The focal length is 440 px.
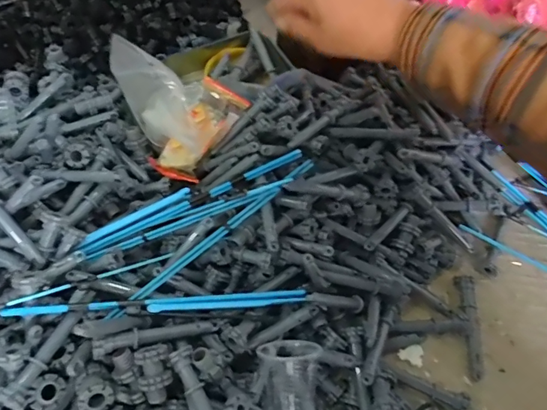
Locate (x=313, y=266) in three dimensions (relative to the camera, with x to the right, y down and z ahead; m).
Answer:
(0.035, 0.053, 0.389)

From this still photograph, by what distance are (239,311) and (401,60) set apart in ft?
0.78

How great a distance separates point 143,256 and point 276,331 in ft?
0.46

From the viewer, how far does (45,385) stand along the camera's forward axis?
319mm

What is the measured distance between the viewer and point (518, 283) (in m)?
0.46

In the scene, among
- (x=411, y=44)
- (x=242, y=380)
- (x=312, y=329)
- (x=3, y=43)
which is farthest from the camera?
(x=3, y=43)

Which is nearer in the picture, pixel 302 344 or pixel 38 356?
pixel 38 356

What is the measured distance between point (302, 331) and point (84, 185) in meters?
0.24

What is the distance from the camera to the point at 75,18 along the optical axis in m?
0.52

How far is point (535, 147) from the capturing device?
29.3cm

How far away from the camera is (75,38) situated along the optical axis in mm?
519

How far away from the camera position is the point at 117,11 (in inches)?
21.24

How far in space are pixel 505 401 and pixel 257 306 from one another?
0.24 m

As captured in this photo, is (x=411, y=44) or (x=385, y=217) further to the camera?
(x=385, y=217)

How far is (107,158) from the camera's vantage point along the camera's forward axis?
0.43 metres

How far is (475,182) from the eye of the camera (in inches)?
19.44

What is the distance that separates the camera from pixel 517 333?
43.5 cm

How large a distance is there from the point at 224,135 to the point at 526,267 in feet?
1.12

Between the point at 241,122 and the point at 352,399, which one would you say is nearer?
the point at 352,399

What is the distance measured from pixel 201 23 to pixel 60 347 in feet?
1.39

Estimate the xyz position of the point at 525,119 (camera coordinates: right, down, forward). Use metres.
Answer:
(0.169, -0.057, 0.292)

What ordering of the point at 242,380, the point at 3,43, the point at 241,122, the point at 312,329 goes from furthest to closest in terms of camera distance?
1. the point at 3,43
2. the point at 241,122
3. the point at 312,329
4. the point at 242,380

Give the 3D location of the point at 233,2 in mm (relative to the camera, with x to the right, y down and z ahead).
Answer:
(-56, -288, 607)
